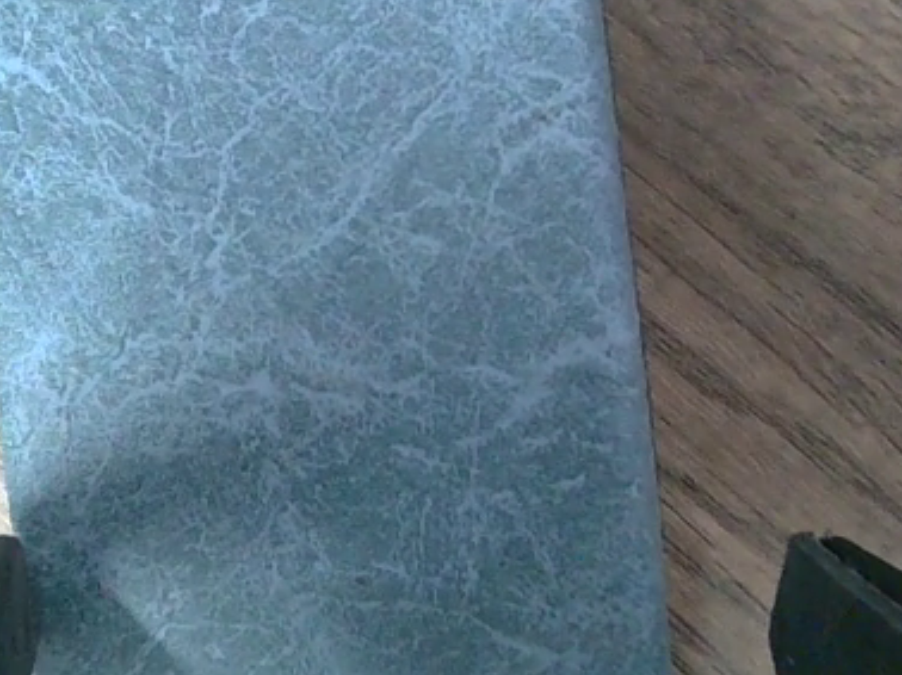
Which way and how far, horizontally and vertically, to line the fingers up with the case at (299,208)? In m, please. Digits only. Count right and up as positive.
-0.010, 0.038
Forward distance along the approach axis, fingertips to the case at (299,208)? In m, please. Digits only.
0.011
